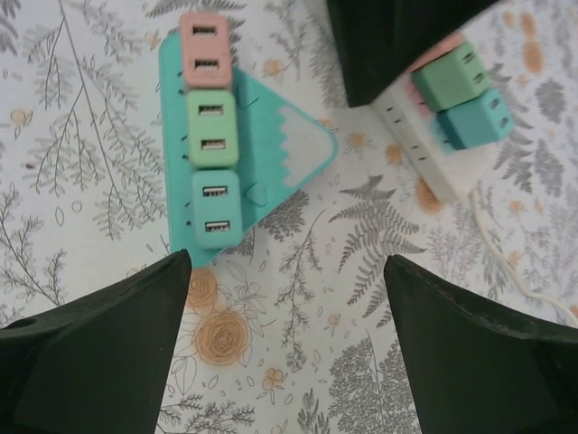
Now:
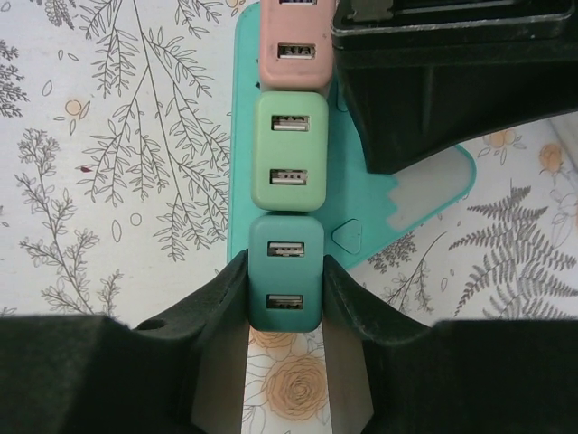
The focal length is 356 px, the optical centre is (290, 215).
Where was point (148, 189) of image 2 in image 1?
[87, 182]
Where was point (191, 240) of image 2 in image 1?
[125, 222]
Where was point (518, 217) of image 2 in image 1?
[376, 197]
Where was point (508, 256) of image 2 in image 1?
[372, 225]
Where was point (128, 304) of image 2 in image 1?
[71, 277]
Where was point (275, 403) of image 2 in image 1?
[204, 353]
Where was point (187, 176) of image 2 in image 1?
[120, 171]
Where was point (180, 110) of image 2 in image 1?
[111, 120]
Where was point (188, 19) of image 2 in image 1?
[115, 51]
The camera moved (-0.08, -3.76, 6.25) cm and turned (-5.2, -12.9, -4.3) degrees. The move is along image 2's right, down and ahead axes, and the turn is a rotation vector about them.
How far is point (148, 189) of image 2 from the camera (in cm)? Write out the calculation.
In image 1: (87, 182)
Lens distortion: small
With the camera's turn undone = (87, 182) rotated by (5.2, 12.9, 4.3) degrees = (184, 142)
Parallax in y = 142 - 189 = -47 px
Pixels from centre = 142 - 215 = -73 px
Depth = (focal length * move down - pixels from centre * move ahead) / parallax = (356 * (-3.76) - (-73) * 6.25) / (-47) = (-1338.56 - (-456.25)) / (-47) = -882.31 / (-47) = 18.8 cm
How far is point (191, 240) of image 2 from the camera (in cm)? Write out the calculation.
In image 1: (125, 222)
Lens distortion: small
With the camera's turn undone = (125, 222) rotated by (5.2, 12.9, 4.3) degrees = (215, 182)
Parallax in y = 182 - 240 = -58 px
Pixels from centre = 182 - 215 = -33 px
Depth = (focal length * move down - pixels from centre * move ahead) / parallax = (356 * (-3.76) - (-33) * 6.25) / (-58) = (-1338.56 - (-206.25)) / (-58) = -1132.31 / (-58) = 19.5 cm
